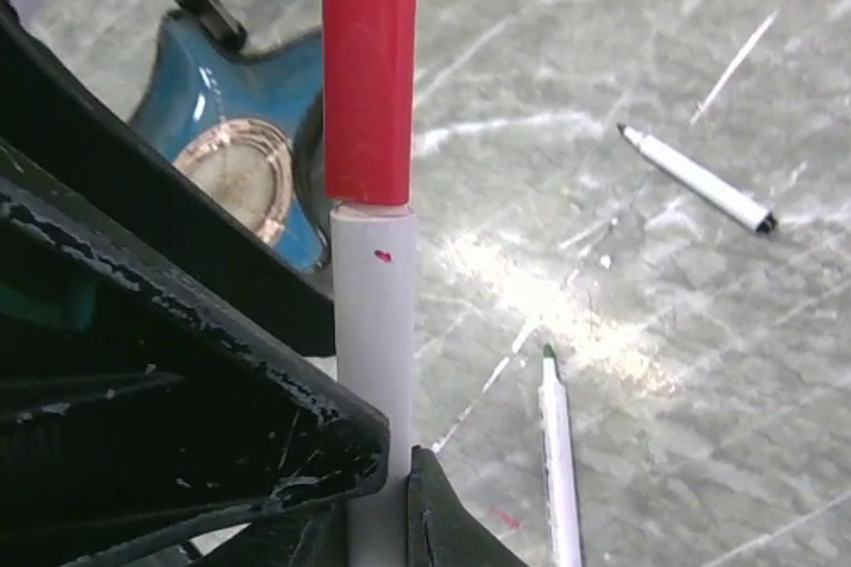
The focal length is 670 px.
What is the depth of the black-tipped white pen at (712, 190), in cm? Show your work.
Real size ≈ 8.6 cm
Opposite edges: (619, 131), (774, 229)
Size in the image = √((774 − 619)² + (229 − 131)²) = 183 px
Depth = focal length × real size ÷ size in the image = 670 × 8.6 ÷ 183 = 31.5 cm
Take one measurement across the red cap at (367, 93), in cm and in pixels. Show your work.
Real size ≈ 1.2 cm
Opposite edges: (325, 93), (411, 93)
Size in the image = 411 − 325 = 86 px
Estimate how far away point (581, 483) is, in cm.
30.2
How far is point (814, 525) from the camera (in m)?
0.263
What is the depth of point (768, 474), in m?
0.273
